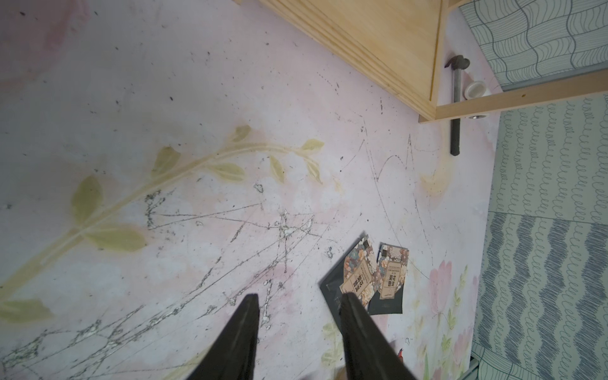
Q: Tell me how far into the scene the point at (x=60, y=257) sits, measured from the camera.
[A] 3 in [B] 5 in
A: [B] 5 in
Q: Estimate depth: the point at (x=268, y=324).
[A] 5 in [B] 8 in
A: [B] 8 in
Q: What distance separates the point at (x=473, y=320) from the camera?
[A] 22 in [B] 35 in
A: [A] 22 in
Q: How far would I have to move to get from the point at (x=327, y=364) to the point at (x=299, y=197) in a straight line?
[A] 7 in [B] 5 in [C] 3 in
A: [A] 7 in
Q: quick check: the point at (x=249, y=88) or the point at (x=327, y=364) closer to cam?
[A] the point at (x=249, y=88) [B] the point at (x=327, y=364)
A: [A] the point at (x=249, y=88)
